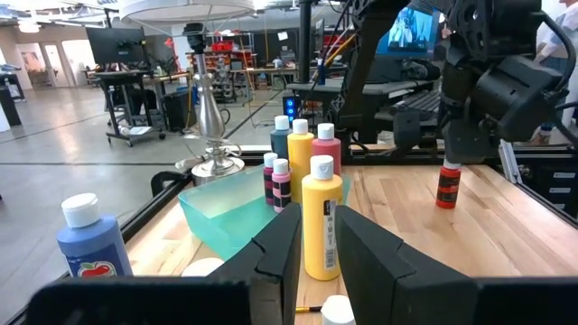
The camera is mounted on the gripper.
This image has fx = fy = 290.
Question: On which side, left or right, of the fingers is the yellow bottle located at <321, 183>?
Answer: Right.

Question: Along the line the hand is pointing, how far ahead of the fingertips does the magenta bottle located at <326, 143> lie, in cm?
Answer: 36.1 cm.

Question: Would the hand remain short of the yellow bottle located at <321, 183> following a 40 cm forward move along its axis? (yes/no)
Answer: No.

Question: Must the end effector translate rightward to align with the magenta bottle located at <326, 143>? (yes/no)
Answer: Yes.

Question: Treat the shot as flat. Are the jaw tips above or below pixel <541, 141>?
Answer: Below.

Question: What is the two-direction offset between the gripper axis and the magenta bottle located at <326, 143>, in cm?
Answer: 4.5 cm to the right; 7.4 cm down.

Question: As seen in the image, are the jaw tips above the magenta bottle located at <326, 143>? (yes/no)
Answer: No.

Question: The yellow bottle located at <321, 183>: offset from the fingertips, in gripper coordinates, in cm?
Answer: 2.4 cm to the right; 8.2 cm down; 21.9 cm forward.

